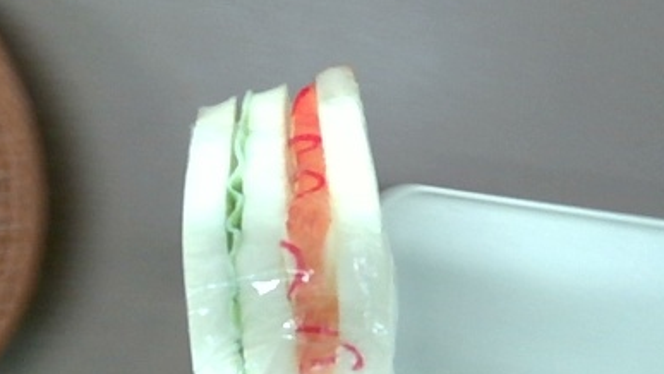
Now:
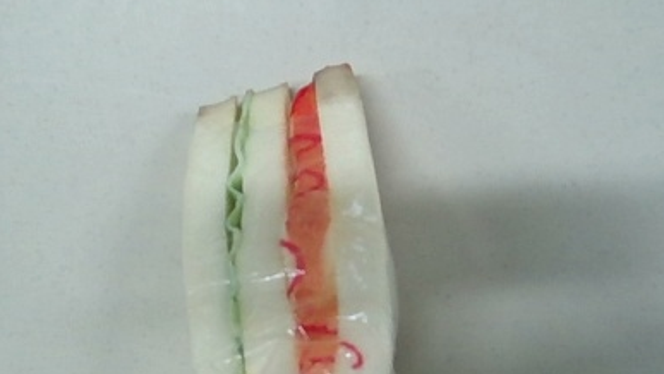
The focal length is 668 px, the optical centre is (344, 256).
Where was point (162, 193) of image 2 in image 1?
[581, 365]
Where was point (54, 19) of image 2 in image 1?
[560, 270]
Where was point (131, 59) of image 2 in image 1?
[591, 298]
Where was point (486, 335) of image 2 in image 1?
out of view
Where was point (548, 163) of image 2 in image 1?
out of view
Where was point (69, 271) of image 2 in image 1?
out of view
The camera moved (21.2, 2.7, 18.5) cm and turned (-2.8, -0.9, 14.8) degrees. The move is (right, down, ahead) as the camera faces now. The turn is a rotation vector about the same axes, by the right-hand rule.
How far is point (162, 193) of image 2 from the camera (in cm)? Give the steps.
Match in image 1: (581, 365)
Lens distortion: small
With the camera's turn undone = (581, 365) rotated by (2.8, 0.9, -14.8) degrees = (608, 267)
Parallax in x = 608 − 162 = 446 px
Pixels from centre = 608 − 344 = 264 px
Depth = (focal length × move right − pixels from centre × move ahead) ÷ parallax = (668 × 21.2 − 264 × 18.5) ÷ 446 = (14161.6 − 4884) ÷ 446 = 9277.6 ÷ 446 = 20.8 cm
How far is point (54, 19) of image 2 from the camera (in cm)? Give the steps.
Match in image 1: (560, 270)
Lens distortion: small
With the camera's turn undone = (560, 270) rotated by (2.8, 0.9, -14.8) degrees = (564, 180)
Parallax in x = 564 − 54 = 510 px
Pixels from centre = 564 − 344 = 220 px
Depth = (focal length × move right − pixels from centre × move ahead) ÷ parallax = (668 × 21.2 − 220 × 18.5) ÷ 510 = (14161.6 − 4070) ÷ 510 = 10091.6 ÷ 510 = 19.8 cm
